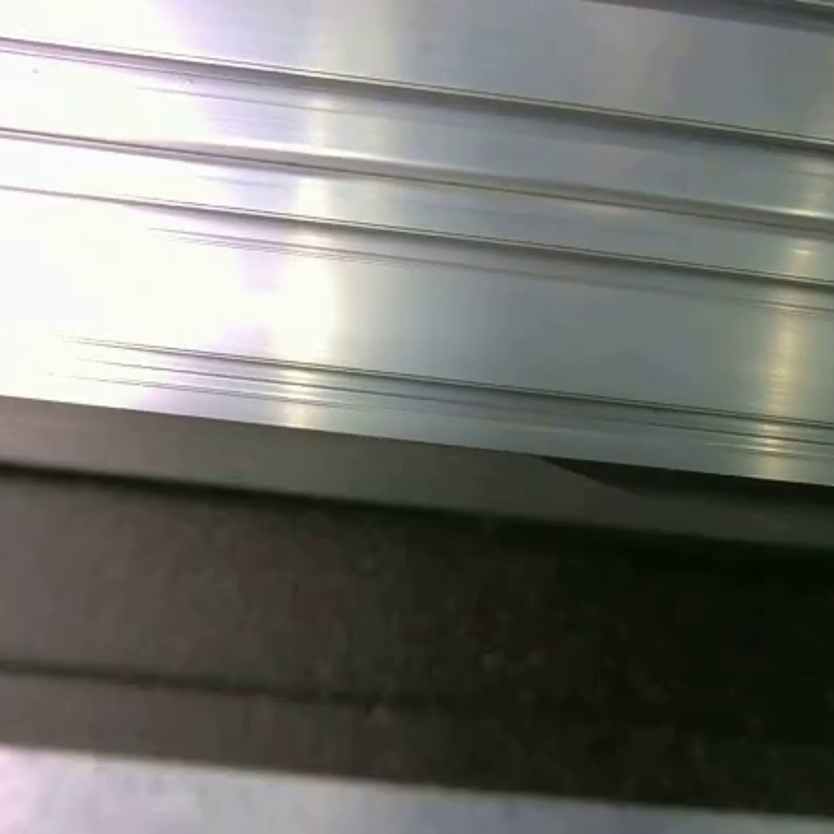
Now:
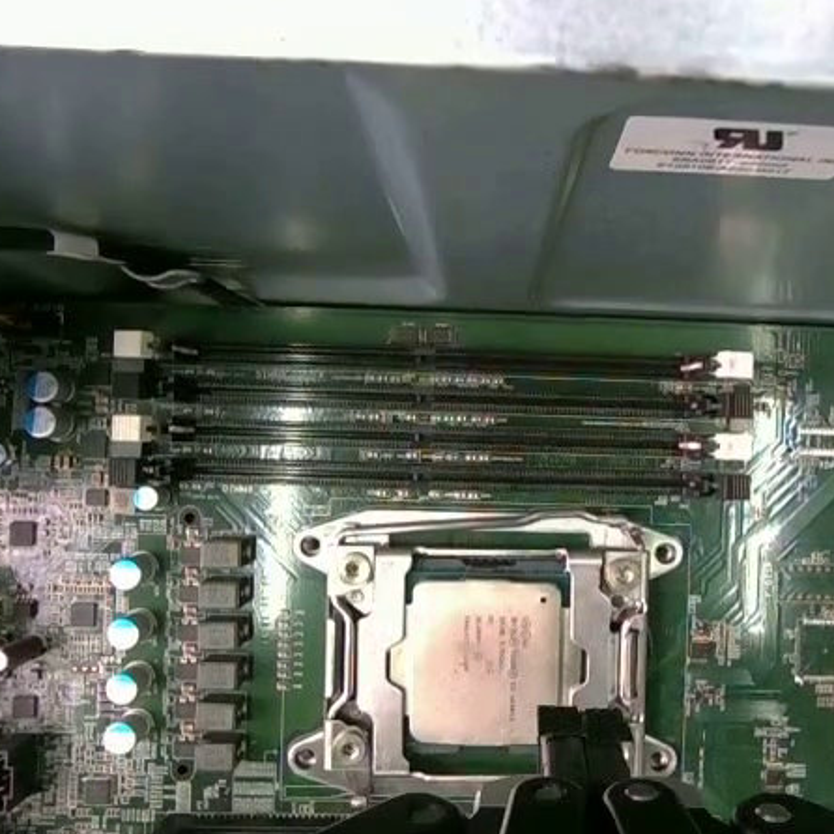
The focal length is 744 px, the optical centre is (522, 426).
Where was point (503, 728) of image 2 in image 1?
out of view
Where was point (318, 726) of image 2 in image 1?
out of view
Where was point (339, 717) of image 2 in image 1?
out of view
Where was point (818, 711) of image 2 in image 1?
out of view
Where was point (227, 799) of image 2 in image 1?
out of view
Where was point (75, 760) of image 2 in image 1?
out of view
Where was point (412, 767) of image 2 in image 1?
out of view
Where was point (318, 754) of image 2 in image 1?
out of view
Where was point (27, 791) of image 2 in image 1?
out of view
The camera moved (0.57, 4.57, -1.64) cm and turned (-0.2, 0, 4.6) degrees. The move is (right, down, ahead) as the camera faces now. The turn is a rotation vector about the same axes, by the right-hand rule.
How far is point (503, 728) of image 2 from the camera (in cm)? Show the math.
In image 1: out of view, so can't triangulate
Depth ≈ 18.9 cm
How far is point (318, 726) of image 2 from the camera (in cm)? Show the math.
In image 1: out of view, so can't triangulate
Depth ≈ 19.4 cm
